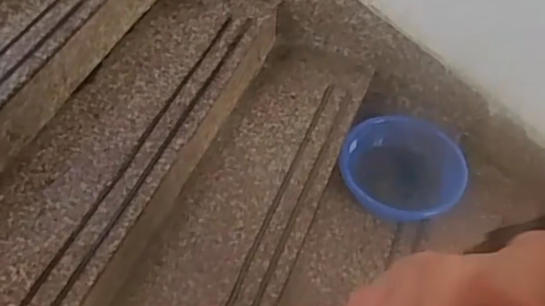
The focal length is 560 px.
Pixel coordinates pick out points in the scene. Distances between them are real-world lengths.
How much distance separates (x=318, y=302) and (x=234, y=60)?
609mm

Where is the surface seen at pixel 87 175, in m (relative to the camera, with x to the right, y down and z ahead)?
(-0.370, 0.045, 1.114)

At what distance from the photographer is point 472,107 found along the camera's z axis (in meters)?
1.532

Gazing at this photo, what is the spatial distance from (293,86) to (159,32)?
381 millimetres

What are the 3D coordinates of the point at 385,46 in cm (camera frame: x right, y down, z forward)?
(30.4, -28.4, 148.8)

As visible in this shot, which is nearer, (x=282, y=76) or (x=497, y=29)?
(x=497, y=29)

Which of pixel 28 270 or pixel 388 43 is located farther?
pixel 388 43

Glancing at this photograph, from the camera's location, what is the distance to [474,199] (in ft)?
5.463

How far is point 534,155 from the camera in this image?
1.553 m

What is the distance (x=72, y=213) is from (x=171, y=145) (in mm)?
245

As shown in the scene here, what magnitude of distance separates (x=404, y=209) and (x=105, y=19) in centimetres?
84.4

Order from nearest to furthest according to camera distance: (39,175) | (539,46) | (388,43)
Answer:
1. (39,175)
2. (539,46)
3. (388,43)

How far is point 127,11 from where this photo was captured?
4.429ft

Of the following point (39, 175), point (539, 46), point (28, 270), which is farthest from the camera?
point (539, 46)

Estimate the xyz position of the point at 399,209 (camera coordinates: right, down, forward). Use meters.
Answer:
(0.310, 0.139, 1.354)

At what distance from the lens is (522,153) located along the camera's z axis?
1562 millimetres

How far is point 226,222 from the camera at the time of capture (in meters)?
1.232

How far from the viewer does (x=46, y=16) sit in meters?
1.164

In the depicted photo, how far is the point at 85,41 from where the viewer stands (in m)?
1.200

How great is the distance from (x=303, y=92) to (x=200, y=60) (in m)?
0.312

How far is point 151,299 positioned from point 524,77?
1.061m

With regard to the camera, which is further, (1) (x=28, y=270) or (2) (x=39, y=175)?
(2) (x=39, y=175)

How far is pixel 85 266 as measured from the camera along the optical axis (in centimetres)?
99.6
